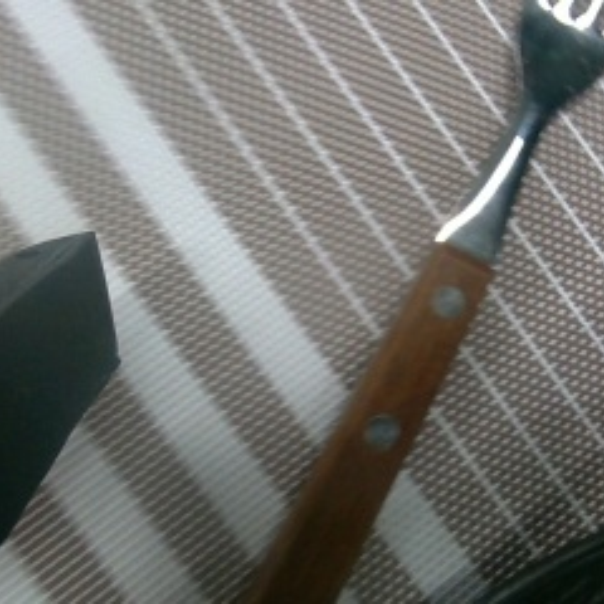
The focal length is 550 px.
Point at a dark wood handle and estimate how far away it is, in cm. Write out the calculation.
Position in the image: (303, 572)
Edge pixels: (341, 420), (405, 455)
Apparent span = √((405 − 341)² + (455 − 420)²) = 73 px
Real span ≈ 1.4 cm
Depth = focal length × real span / apparent span = 550 × 1.4 / 73 = 10.5 cm
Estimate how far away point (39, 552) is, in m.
0.102
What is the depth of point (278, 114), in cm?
11.6
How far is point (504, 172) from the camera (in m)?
0.118
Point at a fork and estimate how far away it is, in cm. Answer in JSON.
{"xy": [570, 44], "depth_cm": 12.2}
